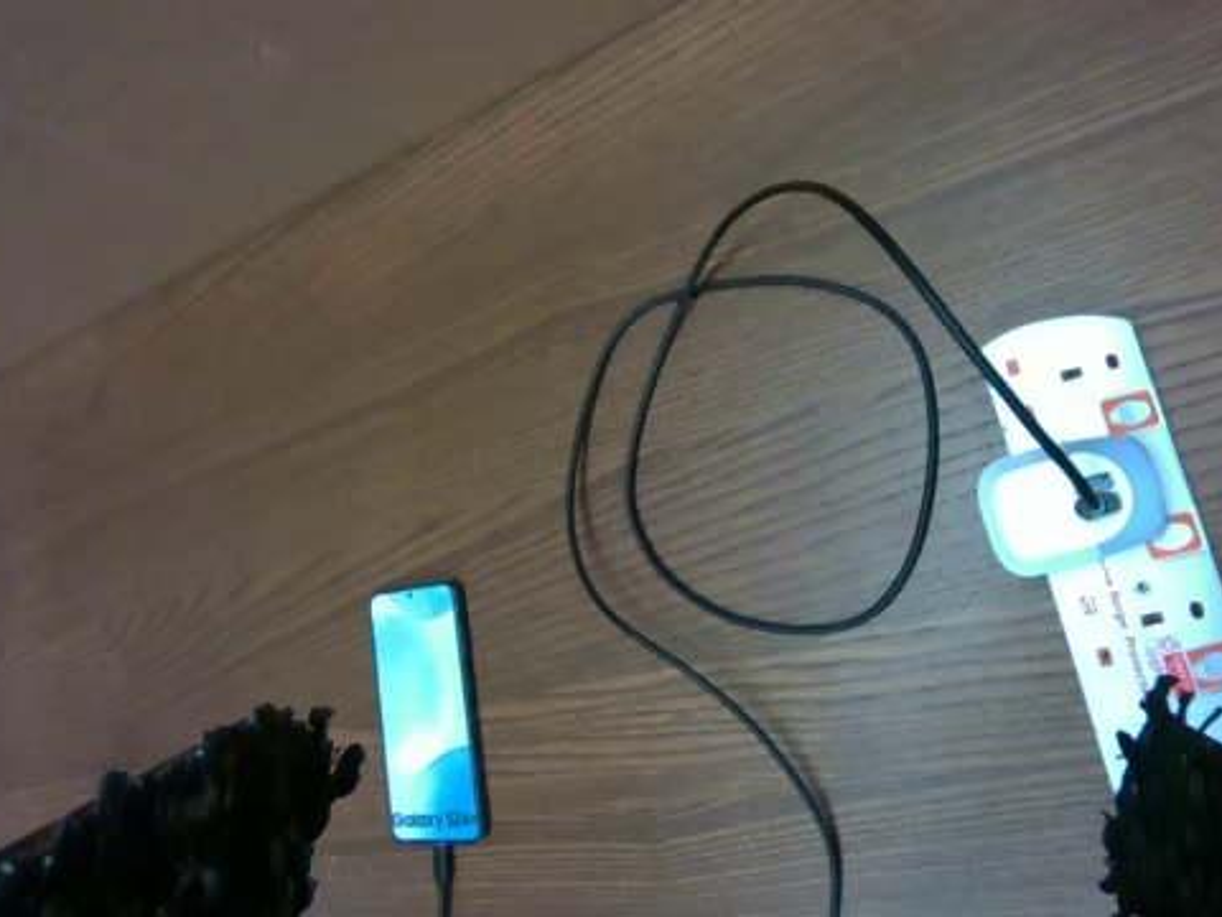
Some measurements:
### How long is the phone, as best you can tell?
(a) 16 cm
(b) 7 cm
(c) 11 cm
a

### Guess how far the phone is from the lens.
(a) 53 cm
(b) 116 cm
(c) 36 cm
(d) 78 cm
a

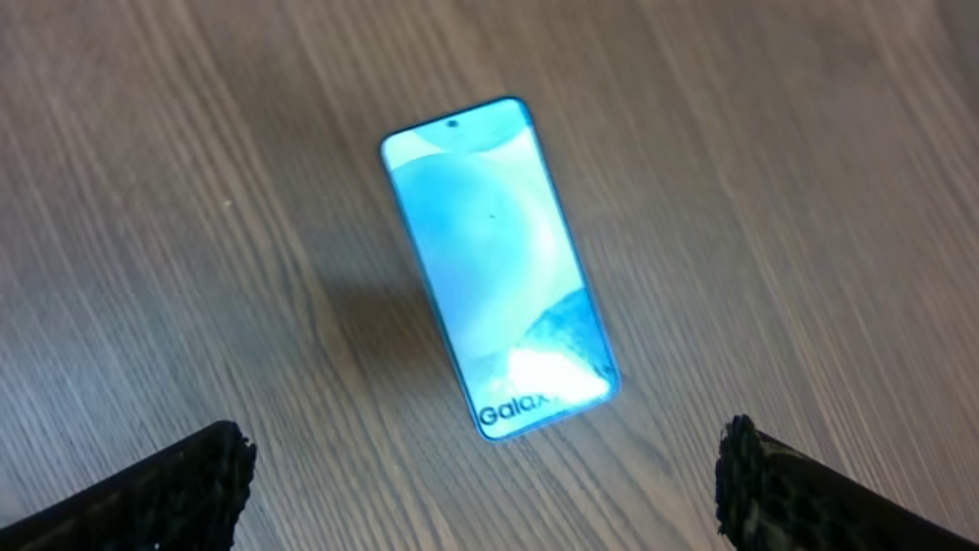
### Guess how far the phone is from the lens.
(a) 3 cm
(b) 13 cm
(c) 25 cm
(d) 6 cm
c

